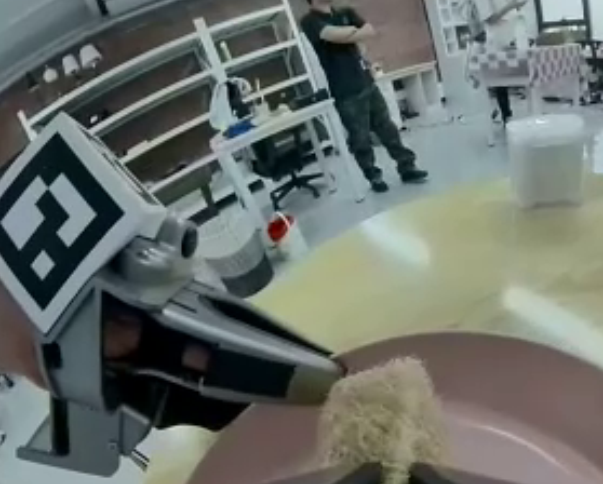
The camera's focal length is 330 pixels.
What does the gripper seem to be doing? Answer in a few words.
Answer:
Handling a scrubber at a dish
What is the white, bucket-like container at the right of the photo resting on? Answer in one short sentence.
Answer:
The white container is on the yellowish table.
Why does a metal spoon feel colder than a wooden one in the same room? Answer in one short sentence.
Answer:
Metal conducts heat away from your hand faster than wood does.
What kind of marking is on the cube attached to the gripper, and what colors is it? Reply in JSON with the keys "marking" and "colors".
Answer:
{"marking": "square fiducial marker", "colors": ["black", "white"]}
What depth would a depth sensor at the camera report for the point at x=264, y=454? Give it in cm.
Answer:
It's about 17.0 cm away.
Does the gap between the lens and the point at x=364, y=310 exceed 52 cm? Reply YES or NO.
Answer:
NO
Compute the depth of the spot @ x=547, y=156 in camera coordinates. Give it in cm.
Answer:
About 23.8 cm from the camera.
